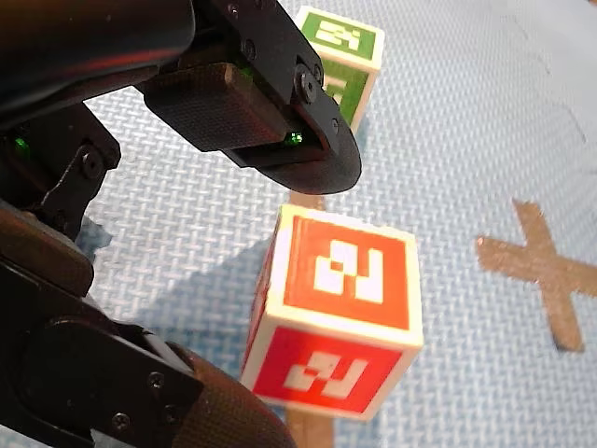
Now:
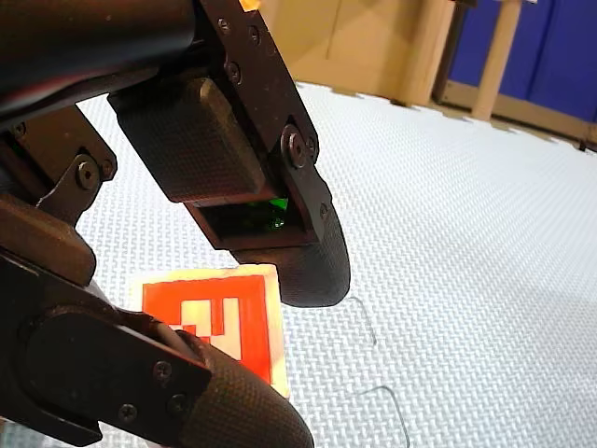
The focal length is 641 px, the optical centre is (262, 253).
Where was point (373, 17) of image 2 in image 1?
out of view
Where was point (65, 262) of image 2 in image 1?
on the gripper
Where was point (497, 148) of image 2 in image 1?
out of view
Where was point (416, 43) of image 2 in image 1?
out of view
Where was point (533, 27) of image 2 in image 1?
out of view
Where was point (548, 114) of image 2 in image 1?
out of view
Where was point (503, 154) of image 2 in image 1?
out of view
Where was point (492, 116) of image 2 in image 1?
out of view
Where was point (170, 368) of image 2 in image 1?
on the gripper
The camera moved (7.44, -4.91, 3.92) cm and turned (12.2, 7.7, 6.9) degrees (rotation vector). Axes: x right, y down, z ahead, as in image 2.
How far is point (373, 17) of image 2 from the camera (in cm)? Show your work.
Match in image 1: out of view, so can't triangulate
Depth ≈ 236.9 cm
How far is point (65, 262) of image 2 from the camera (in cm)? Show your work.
Match in image 1: it moves with the camera, so can't triangulate
Depth ≈ 8.3 cm
